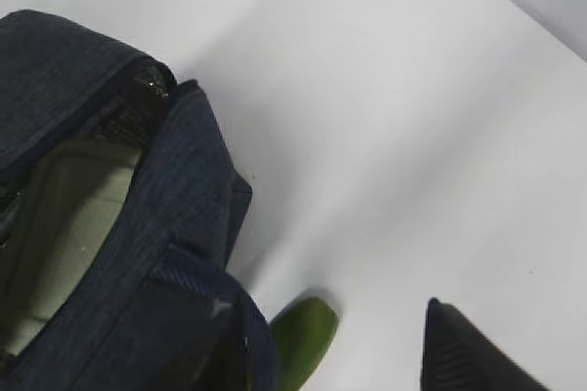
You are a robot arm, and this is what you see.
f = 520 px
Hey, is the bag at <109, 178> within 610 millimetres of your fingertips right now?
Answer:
yes
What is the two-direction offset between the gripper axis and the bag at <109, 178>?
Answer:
134 millimetres to the left, 27 millimetres down
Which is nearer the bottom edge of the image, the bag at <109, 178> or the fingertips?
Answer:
the fingertips
